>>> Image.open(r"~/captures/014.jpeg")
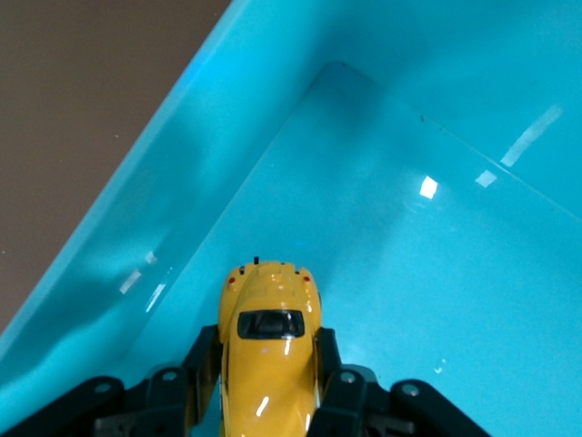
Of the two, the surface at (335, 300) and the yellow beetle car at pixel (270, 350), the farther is the surface at (335, 300).
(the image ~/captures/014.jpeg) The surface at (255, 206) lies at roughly 20.2 cm from the camera.
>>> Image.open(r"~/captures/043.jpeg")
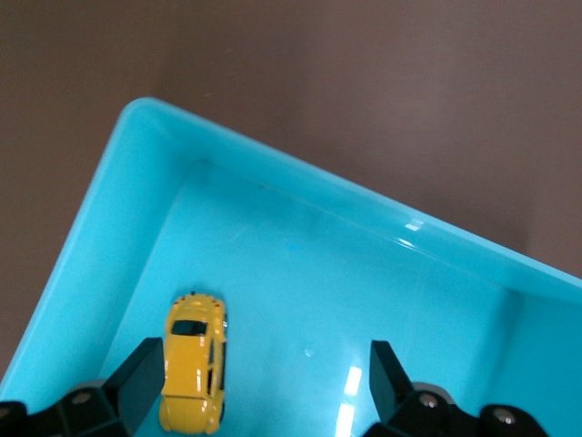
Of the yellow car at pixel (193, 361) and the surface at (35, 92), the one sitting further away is the surface at (35, 92).
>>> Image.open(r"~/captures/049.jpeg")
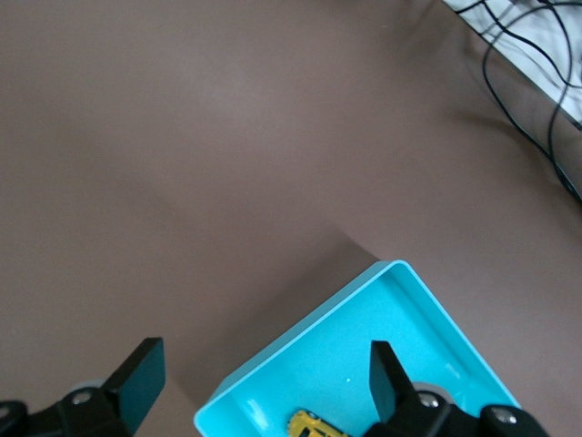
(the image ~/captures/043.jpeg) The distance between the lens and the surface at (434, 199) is 29.0 cm.
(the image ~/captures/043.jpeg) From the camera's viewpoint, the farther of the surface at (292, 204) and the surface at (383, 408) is the surface at (292, 204).
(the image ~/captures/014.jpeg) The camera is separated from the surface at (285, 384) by 13.6 cm.
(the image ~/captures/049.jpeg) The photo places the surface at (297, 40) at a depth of 52.0 cm.
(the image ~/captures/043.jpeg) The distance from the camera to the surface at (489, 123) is 29.1 cm.
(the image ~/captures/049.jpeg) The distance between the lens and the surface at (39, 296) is 52.7 cm.
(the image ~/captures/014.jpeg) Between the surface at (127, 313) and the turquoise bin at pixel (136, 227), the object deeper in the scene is the surface at (127, 313).
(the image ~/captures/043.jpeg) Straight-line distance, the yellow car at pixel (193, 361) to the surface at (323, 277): 11.8 cm.
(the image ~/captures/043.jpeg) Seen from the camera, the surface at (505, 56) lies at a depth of 29.3 cm.
